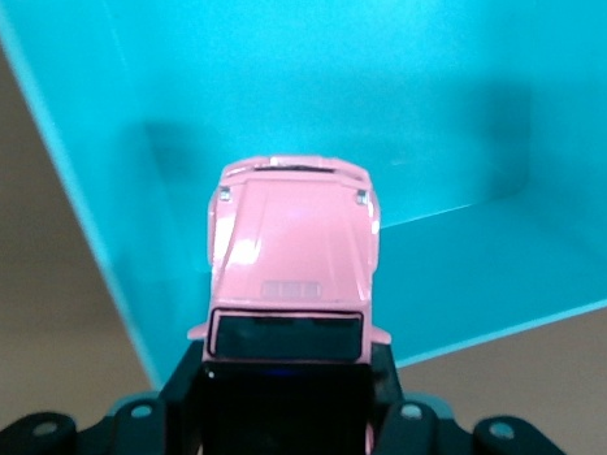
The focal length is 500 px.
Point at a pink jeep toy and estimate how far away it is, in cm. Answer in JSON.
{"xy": [294, 220], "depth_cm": 14.6}
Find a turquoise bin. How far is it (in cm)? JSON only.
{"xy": [488, 38], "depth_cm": 27.2}
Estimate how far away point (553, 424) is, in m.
0.448
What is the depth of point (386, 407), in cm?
12.1
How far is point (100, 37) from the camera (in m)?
0.214
